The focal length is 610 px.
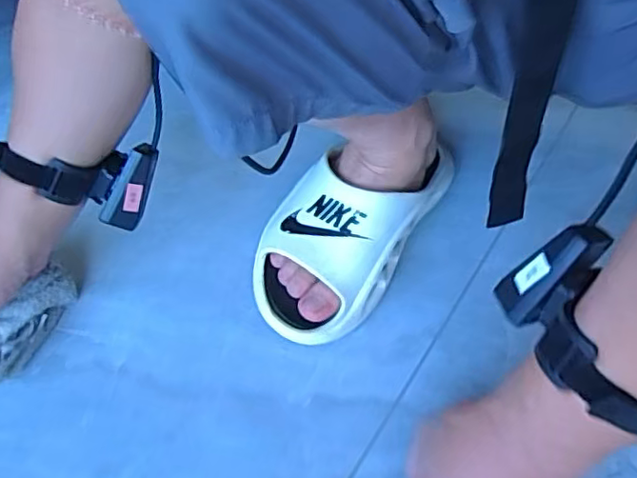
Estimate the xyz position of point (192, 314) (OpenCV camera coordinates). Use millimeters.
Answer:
(-118, 70, 563)

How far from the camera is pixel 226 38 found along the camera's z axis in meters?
0.267

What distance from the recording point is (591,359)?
0.318 meters

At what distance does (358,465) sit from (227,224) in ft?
0.866

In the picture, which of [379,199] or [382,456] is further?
[379,199]

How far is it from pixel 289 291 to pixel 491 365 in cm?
18.0

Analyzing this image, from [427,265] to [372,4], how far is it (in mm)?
355

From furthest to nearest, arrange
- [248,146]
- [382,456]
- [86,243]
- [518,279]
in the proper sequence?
[86,243] → [382,456] → [518,279] → [248,146]

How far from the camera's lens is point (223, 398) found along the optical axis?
0.509m

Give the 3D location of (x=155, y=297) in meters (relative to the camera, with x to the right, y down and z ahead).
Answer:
(-0.157, 0.056, 0.573)

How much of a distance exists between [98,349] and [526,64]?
415 mm

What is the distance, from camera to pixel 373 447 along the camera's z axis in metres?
0.489

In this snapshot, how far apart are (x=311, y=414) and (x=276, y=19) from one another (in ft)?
1.119

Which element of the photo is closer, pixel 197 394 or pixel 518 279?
pixel 518 279

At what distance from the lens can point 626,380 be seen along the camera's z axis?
304mm

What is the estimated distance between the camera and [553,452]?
35.7cm

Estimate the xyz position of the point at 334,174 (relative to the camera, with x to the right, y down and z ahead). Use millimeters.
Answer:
(14, -60, 564)

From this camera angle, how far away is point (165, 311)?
1.851 feet

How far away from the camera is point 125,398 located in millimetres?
507

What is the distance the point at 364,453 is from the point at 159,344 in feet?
0.657

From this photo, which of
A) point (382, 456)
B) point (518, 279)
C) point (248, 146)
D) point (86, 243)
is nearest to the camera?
point (248, 146)

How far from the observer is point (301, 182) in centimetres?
58.6
